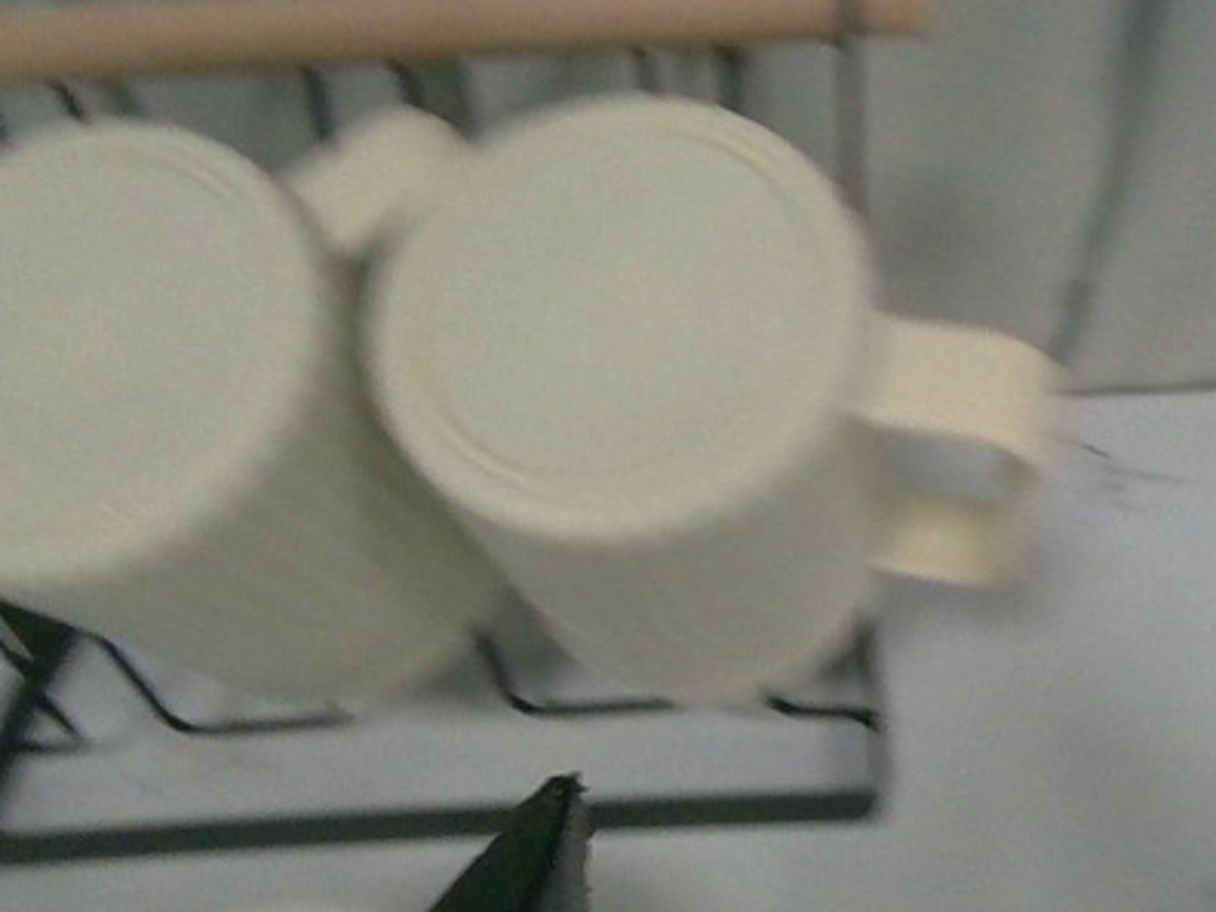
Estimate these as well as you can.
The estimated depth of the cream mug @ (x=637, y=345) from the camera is 18.8 centimetres.
